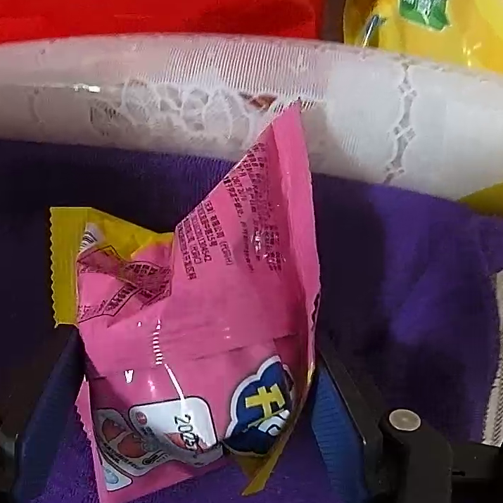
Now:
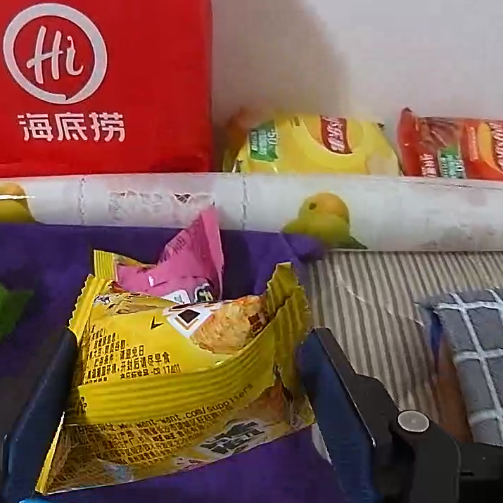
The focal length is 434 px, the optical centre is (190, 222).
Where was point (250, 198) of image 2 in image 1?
[415, 119]
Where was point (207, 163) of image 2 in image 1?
[313, 18]
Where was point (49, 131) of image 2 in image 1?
out of view
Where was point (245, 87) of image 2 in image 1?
out of view
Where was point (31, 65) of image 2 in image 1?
out of view
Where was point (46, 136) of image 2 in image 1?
out of view
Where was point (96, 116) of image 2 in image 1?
out of view
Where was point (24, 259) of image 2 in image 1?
out of view
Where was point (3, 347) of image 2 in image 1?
out of view
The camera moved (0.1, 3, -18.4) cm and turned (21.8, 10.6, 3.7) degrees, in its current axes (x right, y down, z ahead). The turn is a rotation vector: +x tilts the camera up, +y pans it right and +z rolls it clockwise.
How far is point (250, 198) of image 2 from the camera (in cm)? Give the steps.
Match in image 1: (415, 119)
Lens distortion: too large to triangulate
Estimated depth ≈ 31.3 cm
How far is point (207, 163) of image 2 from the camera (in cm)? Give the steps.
Match in image 1: (313, 18)
Lens distortion: too large to triangulate
Estimated depth ≈ 36.3 cm
